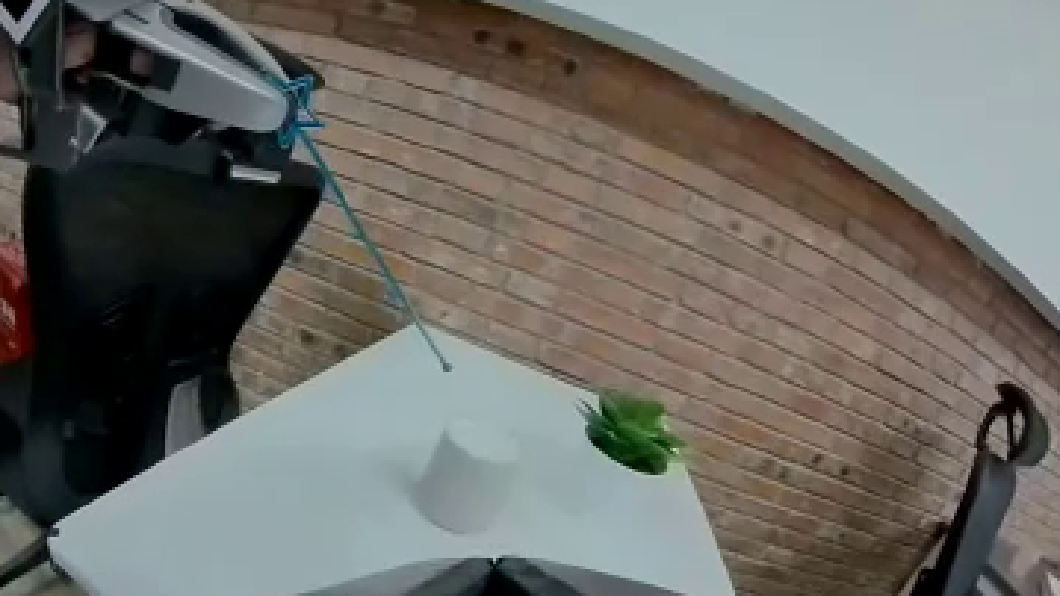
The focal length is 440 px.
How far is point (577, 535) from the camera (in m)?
0.48
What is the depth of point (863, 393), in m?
0.93
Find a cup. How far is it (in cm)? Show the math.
Location: (473, 473)
Edge pixels: (428, 458), (506, 495)
Apparent span = sqrt((506 - 428)**2 + (495 - 458)**2) = 86 px
True span ~ 8.2 cm
Distance = focal length * true span / apparent span = 440 * 8.2 / 86 = 42.0 cm
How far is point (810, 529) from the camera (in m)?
1.05
